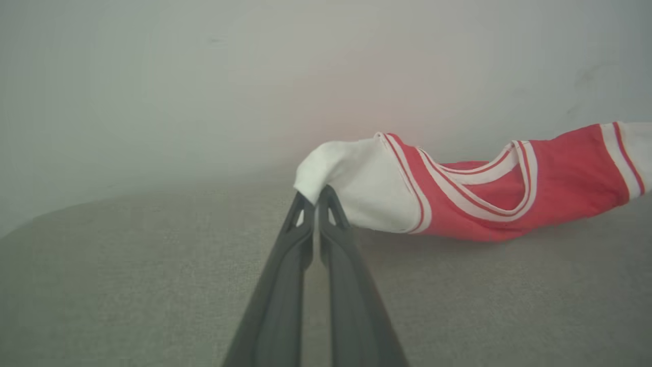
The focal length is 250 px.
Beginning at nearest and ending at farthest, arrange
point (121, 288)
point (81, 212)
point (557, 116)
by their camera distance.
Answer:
1. point (121, 288)
2. point (81, 212)
3. point (557, 116)

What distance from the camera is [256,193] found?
1.139ft

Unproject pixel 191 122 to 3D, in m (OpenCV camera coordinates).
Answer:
(-0.246, -0.099, 0.460)

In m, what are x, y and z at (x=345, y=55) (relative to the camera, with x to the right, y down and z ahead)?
(0.038, -0.208, 0.428)

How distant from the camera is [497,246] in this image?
26.8cm

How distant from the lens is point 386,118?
508 millimetres

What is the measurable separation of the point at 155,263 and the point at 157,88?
31.8cm

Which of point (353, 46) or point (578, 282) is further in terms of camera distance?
point (353, 46)

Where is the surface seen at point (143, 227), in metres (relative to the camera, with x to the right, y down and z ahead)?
(-0.211, 0.061, 0.287)

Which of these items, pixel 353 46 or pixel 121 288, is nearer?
pixel 121 288

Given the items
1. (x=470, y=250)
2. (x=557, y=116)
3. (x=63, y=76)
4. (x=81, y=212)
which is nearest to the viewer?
(x=470, y=250)

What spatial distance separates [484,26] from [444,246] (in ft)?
1.353

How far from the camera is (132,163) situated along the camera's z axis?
0.492m

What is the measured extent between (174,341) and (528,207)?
0.341m

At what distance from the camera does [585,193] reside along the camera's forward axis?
24.3cm

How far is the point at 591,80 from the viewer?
1.706 feet

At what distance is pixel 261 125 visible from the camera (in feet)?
1.579

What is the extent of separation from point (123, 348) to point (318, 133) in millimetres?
418

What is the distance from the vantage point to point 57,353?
17.4cm

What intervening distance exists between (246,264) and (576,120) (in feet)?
2.649

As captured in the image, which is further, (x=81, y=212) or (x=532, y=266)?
(x=81, y=212)

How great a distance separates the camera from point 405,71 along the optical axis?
18.04 inches
